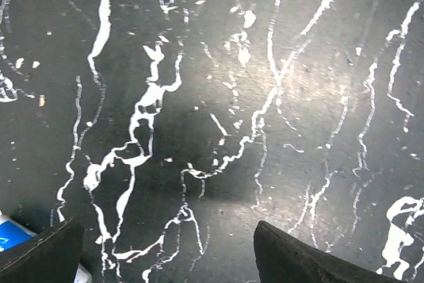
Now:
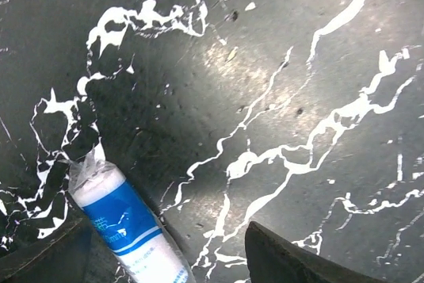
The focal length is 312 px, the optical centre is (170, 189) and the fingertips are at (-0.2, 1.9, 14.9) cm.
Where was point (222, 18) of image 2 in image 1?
[23, 81]
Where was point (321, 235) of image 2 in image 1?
[189, 207]
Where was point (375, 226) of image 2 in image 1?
[230, 181]
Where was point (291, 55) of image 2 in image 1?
[81, 81]
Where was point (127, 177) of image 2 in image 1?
[13, 219]
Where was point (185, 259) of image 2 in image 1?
[84, 268]
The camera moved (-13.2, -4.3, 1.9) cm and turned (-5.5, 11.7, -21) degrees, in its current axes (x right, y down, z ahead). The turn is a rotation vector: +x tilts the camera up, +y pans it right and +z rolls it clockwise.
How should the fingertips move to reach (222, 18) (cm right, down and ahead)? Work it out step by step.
Same point in image 1: (23, 81)
Lens distortion: small
Without the rotation = (23, 81) rotated by (5.5, -11.7, 21) degrees = (-7, -35)
Parallax in x = -7 - 222 = -229 px
Pixels from centre = -7 - 170 = -177 px
Depth = (focal length * move right - pixels from centre * move ahead) / parallax = (312 * (-13.2) - (-177) * 1.9) / (-229) = (-4118.4 - (-336.3)) / (-229) = -3782.1 / (-229) = 16.5 cm
Right of the camera = (x - centre x) * depth / focal length = (222 - 170) * 16.5 / 312 = 2.8 cm
Down from the camera = (y - centre y) * depth / focal length = (18 - 189) * 16.5 / 312 = -9.0 cm
Offset = (right, down, depth) - fingertips = (2.8, -9.0, 16.5) - (-0.2, 1.9, 14.9) = (3.0, -10.9, 1.6) cm
Would the fingertips close on that exact spot? no
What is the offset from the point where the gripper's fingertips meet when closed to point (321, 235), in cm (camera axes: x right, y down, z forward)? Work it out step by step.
Same point in image 1: (189, 207)
Lens distortion: small
Without the rotation = (189, 207) rotated by (5.5, -11.7, 21) degrees = (124, 172)
Parallax in x = 124 - 321 = -197 px
Pixels from centre = 124 - 170 = -46 px
Depth = (focal length * move right - pixels from centre * move ahead) / parallax = (312 * (-13.2) - (-46) * 1.9) / (-197) = (-4118.4 - (-87.4)) / (-197) = -4031 / (-197) = 20.5 cm
Right of the camera = (x - centre x) * depth / focal length = (321 - 170) * 20.5 / 312 = 9.9 cm
Down from the camera = (y - centre y) * depth / focal length = (235 - 189) * 20.5 / 312 = 3.0 cm
Offset = (right, down, depth) - fingertips = (9.9, 3.0, 20.5) - (-0.2, 1.9, 14.9) = (10.1, 1.1, 5.6) cm
Would the fingertips close on that exact spot? no
